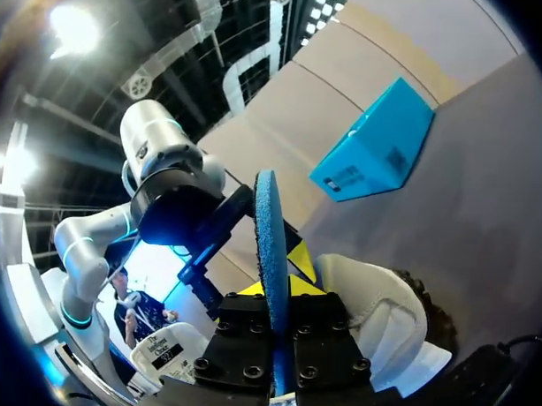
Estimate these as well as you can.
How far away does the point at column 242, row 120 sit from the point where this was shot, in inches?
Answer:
71.8 inches.
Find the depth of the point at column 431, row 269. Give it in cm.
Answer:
12.6 centimeters.
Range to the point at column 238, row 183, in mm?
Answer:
1647 millimeters.
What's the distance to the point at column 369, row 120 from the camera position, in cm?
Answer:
29.8 centimeters.
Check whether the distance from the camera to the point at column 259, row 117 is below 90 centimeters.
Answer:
No.
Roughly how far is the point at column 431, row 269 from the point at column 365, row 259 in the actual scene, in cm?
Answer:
13.3 centimeters.
